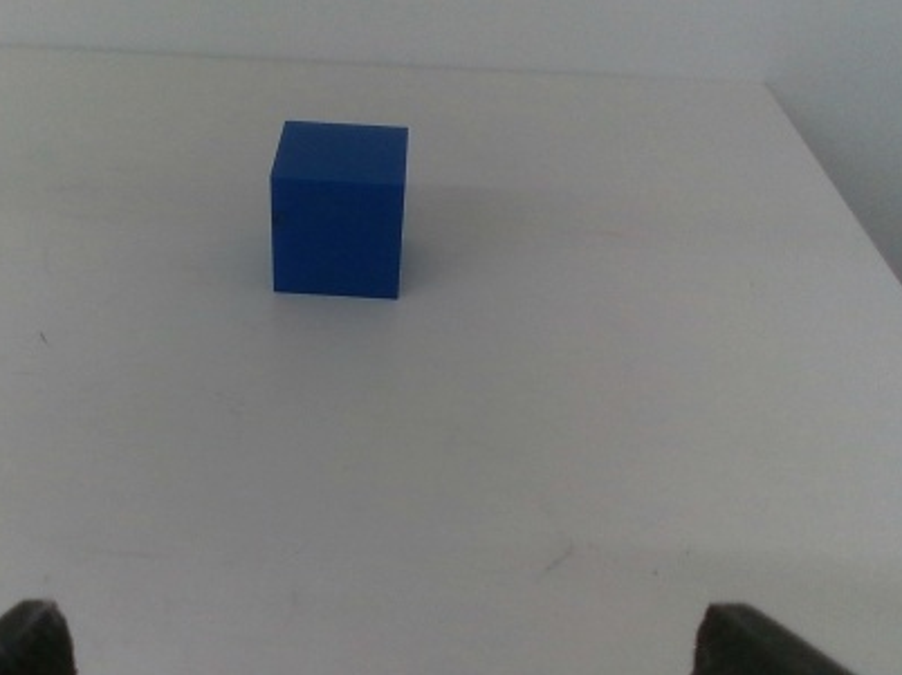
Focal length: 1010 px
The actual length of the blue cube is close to 7.2 cm.
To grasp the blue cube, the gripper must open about 5.0 cm.
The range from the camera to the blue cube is 38.6 cm.
